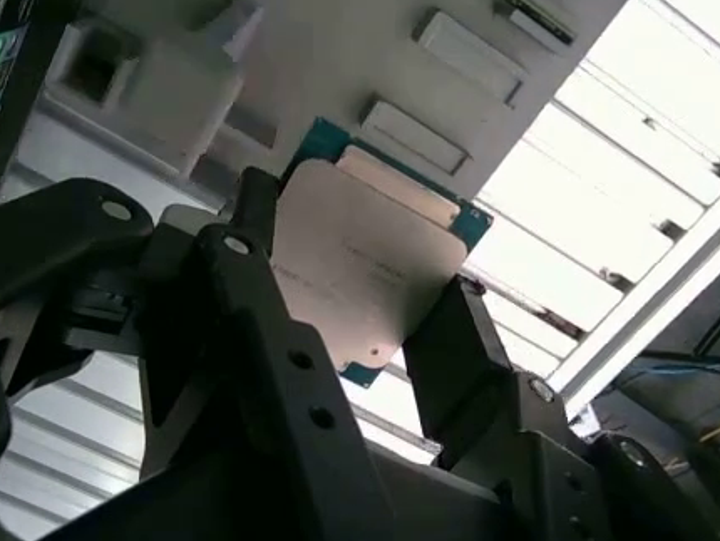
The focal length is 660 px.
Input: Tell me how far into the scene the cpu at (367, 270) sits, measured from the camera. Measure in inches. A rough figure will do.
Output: Somewhere near 6 inches.
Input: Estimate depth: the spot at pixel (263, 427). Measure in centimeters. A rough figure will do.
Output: It's 7 centimeters away.
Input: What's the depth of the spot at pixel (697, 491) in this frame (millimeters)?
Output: Depth: 1569 millimeters.
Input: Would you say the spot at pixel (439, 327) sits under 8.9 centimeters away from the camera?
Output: Nope
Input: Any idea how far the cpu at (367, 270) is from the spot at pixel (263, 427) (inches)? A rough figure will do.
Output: That's roughly 3 inches.
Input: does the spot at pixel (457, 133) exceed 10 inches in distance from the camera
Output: Yep
